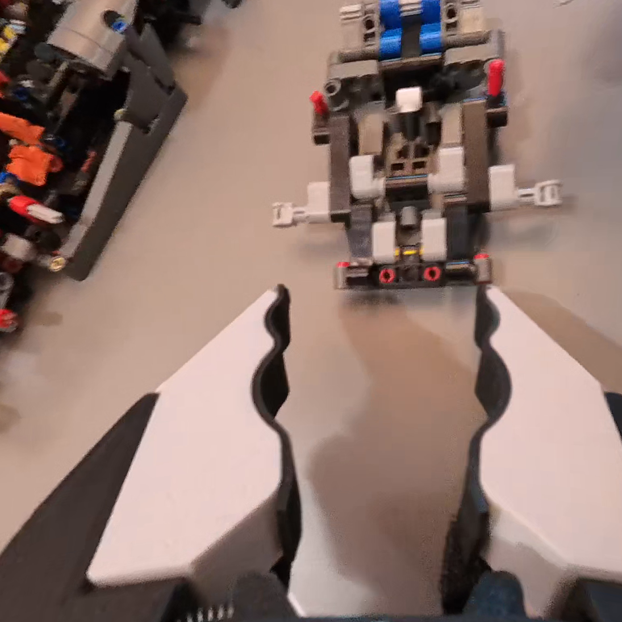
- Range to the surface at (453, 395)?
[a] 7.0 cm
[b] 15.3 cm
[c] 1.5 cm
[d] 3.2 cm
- [b] 15.3 cm
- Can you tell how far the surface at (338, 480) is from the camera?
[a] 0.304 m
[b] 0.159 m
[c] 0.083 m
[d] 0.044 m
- [b] 0.159 m
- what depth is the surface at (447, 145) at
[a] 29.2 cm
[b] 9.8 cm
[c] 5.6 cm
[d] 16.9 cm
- [d] 16.9 cm
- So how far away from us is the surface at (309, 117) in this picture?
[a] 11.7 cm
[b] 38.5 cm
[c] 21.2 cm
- [c] 21.2 cm
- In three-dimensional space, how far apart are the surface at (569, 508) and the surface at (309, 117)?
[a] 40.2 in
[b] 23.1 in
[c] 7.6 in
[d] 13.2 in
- [c] 7.6 in
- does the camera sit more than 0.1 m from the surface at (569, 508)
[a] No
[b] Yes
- [a] No
